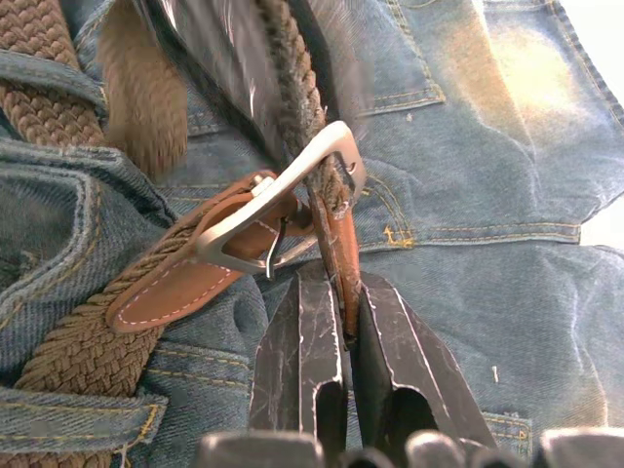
Going by depth from the camera, is the point at (x=406, y=39) the nearer one relative to the braided belt @ (x=68, y=362)?
no
Let me know the depth of the point at (x=477, y=354). [mm]
187
Who's closer to the camera, the point at (x=517, y=104) or the point at (x=197, y=344)?
point at (x=197, y=344)
Find the real distance, not the image one, between the braided belt @ (x=68, y=362) and the point at (x=128, y=359). [mm]
18
Give the depth of the point at (x=471, y=277) relative to the camera. [mm]
198
91 millimeters: is the point at (x=221, y=395) farther than that from the camera?
yes
